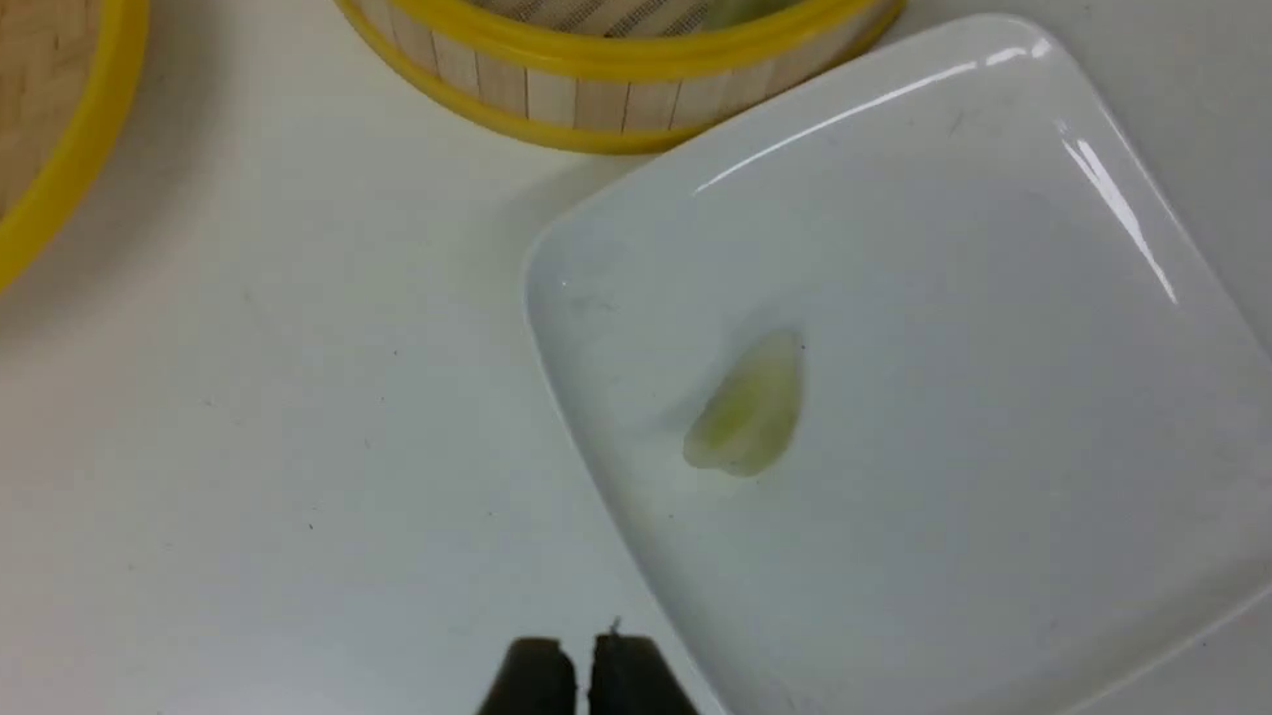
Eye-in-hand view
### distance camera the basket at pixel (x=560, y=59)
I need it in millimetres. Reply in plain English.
The basket at pixel (x=560, y=59) is at a depth of 384 millimeters.

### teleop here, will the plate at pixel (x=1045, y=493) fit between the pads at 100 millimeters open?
No.

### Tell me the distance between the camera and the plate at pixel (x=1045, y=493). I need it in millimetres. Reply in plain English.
Judging by eye, the plate at pixel (x=1045, y=493) is 426 millimeters from the camera.

